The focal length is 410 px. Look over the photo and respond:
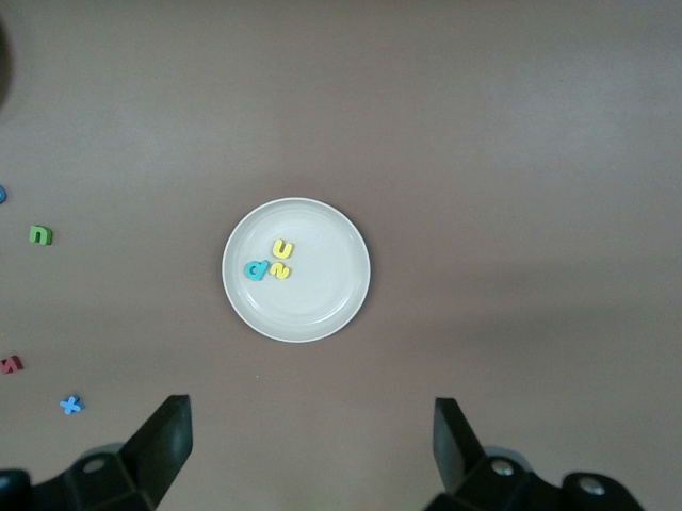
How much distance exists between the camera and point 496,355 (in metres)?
0.600

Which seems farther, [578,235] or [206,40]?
[578,235]

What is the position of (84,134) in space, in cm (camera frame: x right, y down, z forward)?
(-34.7, -16.4, 54.7)

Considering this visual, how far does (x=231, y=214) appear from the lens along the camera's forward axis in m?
0.565

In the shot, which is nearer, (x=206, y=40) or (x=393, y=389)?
(x=206, y=40)

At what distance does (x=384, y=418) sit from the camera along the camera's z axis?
616 mm

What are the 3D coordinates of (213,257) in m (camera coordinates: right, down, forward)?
(-0.181, 0.000, 0.575)

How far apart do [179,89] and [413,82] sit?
308mm

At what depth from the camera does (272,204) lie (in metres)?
0.541

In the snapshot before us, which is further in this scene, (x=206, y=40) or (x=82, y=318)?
(x=82, y=318)

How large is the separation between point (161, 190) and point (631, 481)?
82.5 centimetres

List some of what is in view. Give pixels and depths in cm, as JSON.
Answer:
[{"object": "beige plate", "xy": [320, 300], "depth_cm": 57.9}]

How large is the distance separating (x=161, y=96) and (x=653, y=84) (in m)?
0.652

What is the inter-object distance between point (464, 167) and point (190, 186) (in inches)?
14.66

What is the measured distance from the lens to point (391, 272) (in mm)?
579

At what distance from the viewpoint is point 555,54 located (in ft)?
1.757

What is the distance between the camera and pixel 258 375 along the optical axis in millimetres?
604

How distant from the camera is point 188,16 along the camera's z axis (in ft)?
1.724
